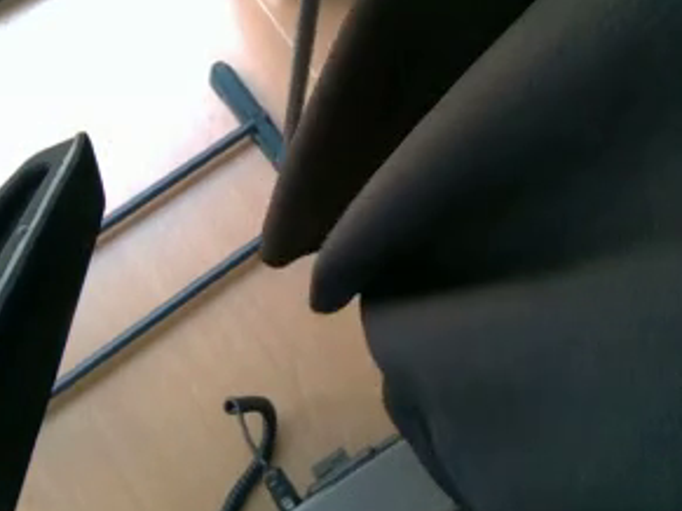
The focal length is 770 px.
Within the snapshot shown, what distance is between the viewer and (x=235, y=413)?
110.4 cm

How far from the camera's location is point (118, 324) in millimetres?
1109

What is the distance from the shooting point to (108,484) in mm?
1068

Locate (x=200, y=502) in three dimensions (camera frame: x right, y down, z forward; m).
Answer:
(-0.194, 0.337, 1.075)

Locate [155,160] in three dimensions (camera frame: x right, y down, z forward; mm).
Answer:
(-288, -149, 1171)

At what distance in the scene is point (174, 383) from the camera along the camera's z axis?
3.619 ft

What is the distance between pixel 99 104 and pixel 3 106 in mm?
148

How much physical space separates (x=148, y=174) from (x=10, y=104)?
0.247 m

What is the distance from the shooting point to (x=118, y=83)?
1.192m

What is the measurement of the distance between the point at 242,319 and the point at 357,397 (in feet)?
0.659

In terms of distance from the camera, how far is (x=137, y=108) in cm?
118.7

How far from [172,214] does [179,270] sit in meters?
0.087

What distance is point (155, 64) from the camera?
3.955 feet

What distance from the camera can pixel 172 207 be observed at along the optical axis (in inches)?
45.39

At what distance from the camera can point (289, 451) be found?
1101mm

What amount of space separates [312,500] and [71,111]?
69.7 cm

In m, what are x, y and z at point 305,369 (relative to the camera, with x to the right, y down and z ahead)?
(-0.053, 0.162, 1.126)
